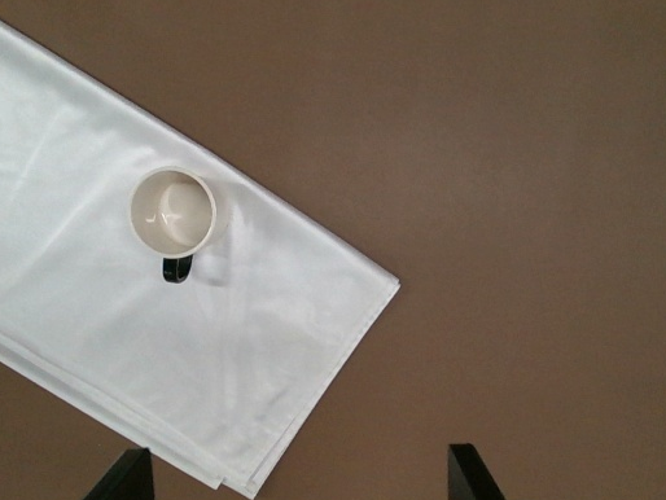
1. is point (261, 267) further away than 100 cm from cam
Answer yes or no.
No.
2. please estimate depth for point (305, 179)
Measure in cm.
60.3 cm.
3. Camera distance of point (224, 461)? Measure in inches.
24.6 in.
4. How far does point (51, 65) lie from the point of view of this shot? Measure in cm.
59.4 cm.
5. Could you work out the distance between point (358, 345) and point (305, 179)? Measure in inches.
8.3 in.
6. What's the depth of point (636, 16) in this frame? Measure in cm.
58.4 cm.
